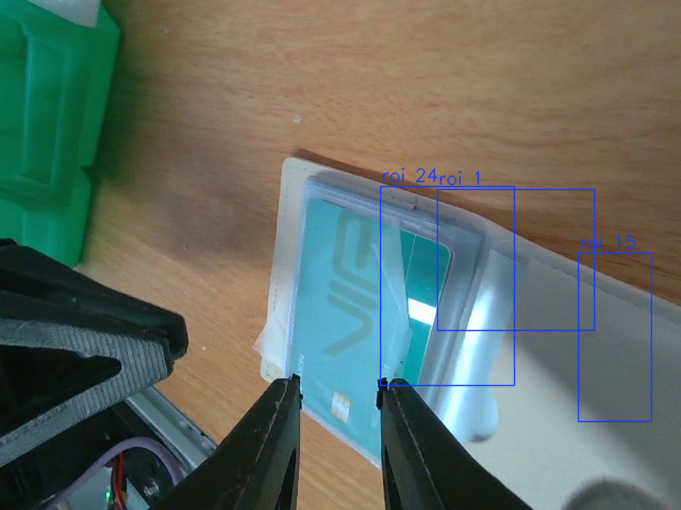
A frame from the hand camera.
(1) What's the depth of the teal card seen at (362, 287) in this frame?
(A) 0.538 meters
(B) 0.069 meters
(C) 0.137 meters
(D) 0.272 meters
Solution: C
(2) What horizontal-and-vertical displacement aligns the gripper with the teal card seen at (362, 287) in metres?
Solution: Right 0.007 meters, up 0.002 meters.
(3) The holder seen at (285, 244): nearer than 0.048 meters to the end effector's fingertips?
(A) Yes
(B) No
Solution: B
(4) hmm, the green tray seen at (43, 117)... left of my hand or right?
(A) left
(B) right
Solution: A
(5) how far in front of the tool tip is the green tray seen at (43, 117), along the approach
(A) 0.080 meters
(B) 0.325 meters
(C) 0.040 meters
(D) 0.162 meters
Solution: D
